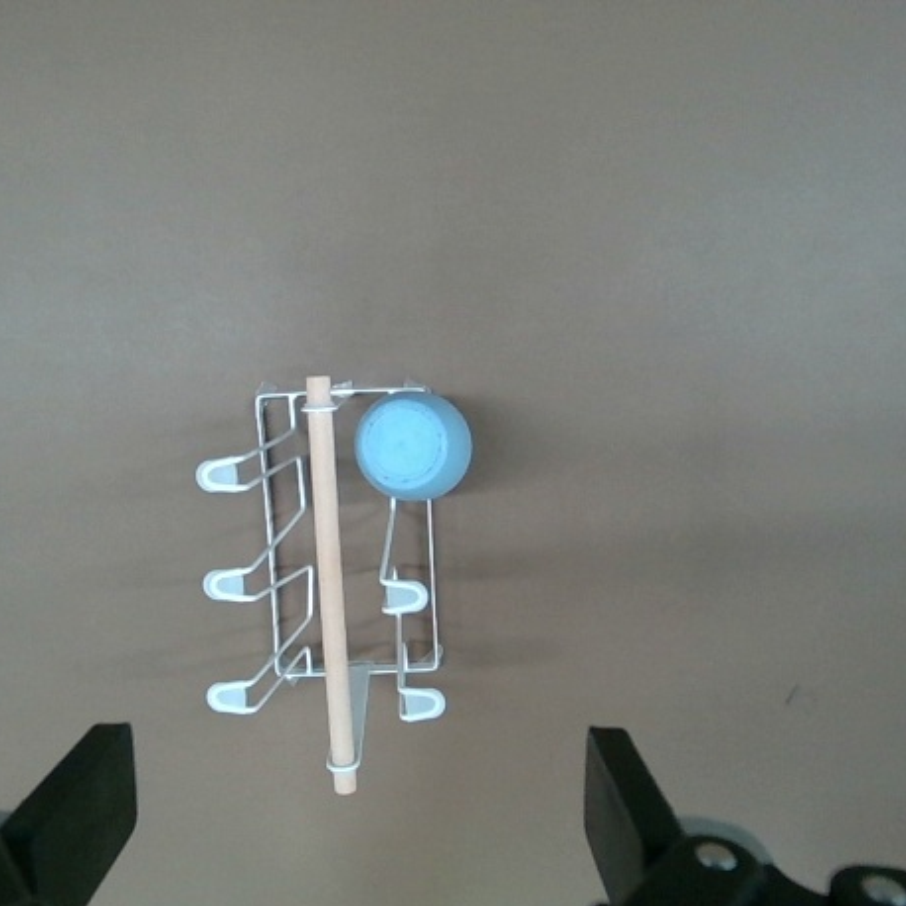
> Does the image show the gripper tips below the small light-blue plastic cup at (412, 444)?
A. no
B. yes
B
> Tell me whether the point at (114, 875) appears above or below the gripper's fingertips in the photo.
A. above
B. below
B
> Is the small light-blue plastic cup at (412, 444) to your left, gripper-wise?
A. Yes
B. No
B
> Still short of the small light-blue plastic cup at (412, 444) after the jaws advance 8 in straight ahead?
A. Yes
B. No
A
